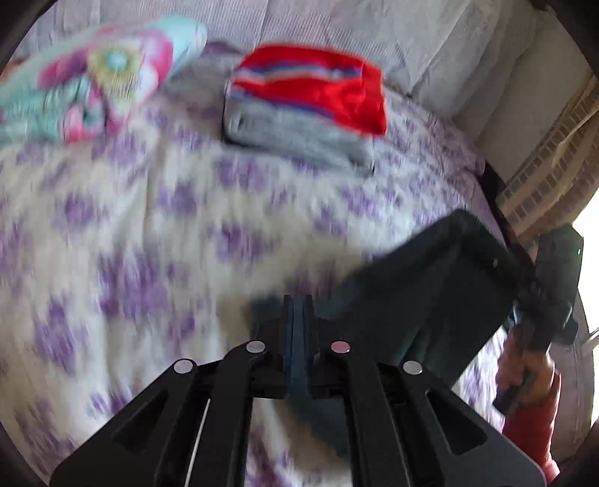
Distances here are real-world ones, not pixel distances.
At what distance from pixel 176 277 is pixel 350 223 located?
198 mm

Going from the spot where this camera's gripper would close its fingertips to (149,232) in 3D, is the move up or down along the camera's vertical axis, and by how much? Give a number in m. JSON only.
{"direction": "up", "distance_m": 0.046}

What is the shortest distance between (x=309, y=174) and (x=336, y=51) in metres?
0.226

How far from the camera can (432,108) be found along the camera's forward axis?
563mm

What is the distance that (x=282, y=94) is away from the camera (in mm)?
244

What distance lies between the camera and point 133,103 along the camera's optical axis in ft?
0.605

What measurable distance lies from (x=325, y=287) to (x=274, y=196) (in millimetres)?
112

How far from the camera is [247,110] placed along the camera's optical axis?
24.0 centimetres

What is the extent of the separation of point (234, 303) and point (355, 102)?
287 mm

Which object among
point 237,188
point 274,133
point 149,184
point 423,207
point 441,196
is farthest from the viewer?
point 441,196

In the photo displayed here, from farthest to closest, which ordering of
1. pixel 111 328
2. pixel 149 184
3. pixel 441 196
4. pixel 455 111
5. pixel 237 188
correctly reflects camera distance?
pixel 455 111 > pixel 441 196 > pixel 237 188 > pixel 149 184 > pixel 111 328

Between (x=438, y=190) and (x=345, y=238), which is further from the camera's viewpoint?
(x=438, y=190)

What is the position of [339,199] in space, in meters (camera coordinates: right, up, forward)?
(0.054, 0.059, 0.288)

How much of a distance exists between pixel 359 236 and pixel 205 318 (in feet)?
0.617

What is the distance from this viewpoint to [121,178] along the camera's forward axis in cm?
16.7

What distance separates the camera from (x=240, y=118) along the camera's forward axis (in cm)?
24.5

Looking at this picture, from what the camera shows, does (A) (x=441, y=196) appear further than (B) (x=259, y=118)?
Yes

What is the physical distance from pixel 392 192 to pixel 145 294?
38.4 cm

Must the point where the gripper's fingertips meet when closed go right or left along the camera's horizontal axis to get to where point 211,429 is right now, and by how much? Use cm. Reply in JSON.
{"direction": "left", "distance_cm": 2.1}

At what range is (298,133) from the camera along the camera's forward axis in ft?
0.906

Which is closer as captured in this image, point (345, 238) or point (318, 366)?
point (318, 366)

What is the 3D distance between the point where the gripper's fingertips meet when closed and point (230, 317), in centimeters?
5.7

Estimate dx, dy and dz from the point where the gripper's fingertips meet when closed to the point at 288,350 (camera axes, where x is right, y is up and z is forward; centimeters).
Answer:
(-0.3, -0.4, -5.2)

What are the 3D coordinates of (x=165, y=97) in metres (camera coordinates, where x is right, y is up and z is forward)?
(-0.216, 0.242, 0.273)

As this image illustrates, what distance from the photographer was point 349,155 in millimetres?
317

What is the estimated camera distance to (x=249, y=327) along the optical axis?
0.518ft

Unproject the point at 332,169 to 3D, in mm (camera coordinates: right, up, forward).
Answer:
(51, 112, 322)
